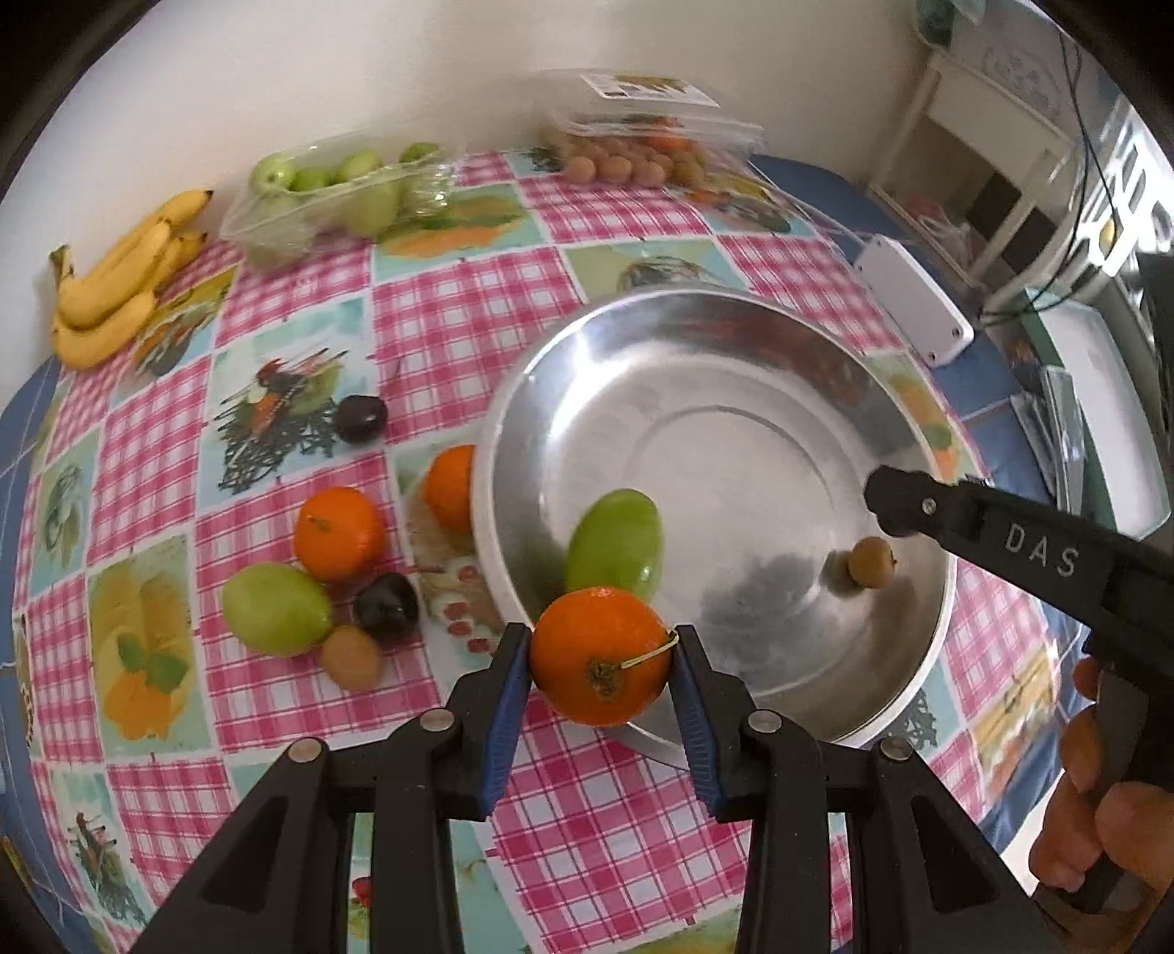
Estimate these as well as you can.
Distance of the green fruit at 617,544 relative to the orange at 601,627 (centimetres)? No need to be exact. My estimate is 6 centimeters.
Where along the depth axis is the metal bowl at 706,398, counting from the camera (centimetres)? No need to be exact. That's 23 centimeters.
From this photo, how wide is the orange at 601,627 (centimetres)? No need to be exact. roughly 3 centimeters
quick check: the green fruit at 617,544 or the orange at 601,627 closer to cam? Looks like the orange.
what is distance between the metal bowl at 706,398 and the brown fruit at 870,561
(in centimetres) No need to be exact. Around 12 centimeters.
